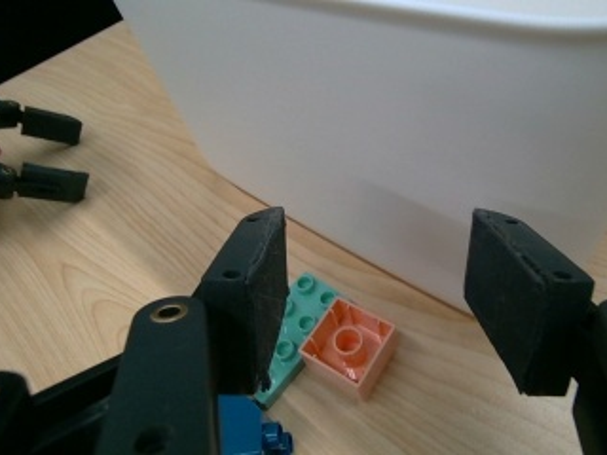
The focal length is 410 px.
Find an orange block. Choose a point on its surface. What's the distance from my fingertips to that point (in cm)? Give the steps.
Where the fingertips would meet: at (376, 251), depth ~ 11.2 cm
Orange block: at (351, 342), depth ~ 18.8 cm
Forward = object depth - fingertip depth = 18.8 - 11.2 = 7.6 cm
Right of the fingertips ~ -0.5 cm
Down from the fingertips ~ 4.6 cm
Straight-line distance = sqrt(forward**2 + right**2 + down**2) = sqrt(7.6**2 + (-0.5)**2 + 4.6**2) = 8.9 cm
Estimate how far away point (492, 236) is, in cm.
9.0
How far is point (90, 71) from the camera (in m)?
0.442
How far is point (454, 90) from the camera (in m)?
0.105
